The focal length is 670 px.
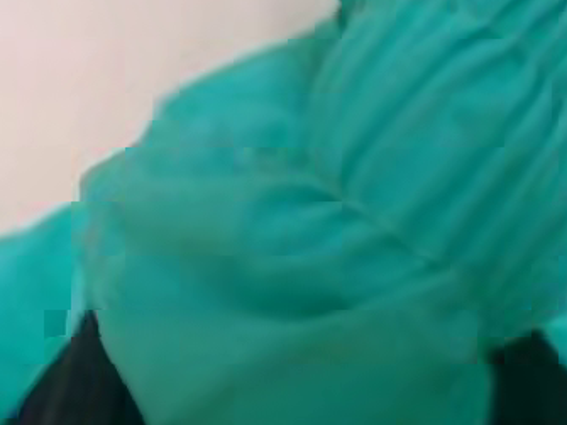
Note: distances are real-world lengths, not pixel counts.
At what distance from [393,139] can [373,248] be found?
1.0cm

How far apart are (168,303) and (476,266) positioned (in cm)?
2.9

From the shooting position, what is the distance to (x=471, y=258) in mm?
62

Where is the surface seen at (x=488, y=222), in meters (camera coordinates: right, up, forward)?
(0.018, -0.001, 0.062)

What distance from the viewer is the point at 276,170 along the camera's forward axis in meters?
0.07

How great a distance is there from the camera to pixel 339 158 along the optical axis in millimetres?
66

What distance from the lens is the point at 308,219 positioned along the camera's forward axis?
63 mm

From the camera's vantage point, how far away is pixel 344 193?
65mm

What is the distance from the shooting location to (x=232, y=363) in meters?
0.06

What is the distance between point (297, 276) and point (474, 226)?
0.055 feet

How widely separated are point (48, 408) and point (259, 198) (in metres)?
0.03

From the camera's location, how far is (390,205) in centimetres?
6.3

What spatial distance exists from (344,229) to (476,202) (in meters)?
0.01

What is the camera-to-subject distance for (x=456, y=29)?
65 millimetres

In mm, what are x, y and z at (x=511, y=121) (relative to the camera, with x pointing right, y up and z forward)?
(21, 8, 62)

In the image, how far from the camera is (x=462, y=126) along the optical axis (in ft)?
0.20

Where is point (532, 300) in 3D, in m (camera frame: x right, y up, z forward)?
(0.023, -0.008, 0.064)
